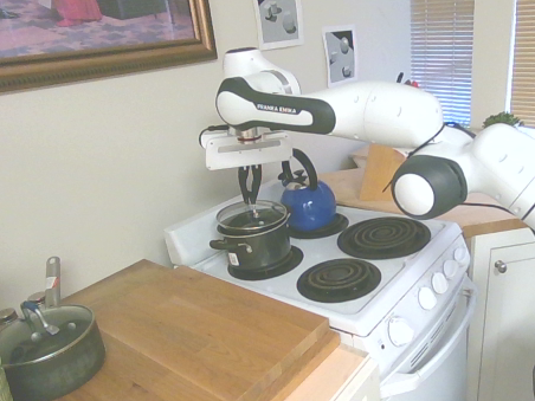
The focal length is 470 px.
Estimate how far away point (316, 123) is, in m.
0.80
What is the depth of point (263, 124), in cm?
84.8
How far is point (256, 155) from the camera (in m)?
1.07
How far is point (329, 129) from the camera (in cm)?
79.9
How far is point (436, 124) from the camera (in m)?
0.74
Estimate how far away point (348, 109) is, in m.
0.78
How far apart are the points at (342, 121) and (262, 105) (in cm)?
15.0
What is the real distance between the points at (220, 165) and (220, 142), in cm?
5.3
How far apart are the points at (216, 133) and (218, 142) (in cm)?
2.2
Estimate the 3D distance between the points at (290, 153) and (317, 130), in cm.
29.8
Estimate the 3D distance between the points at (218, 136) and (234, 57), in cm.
17.4
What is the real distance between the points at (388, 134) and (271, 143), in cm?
38.5
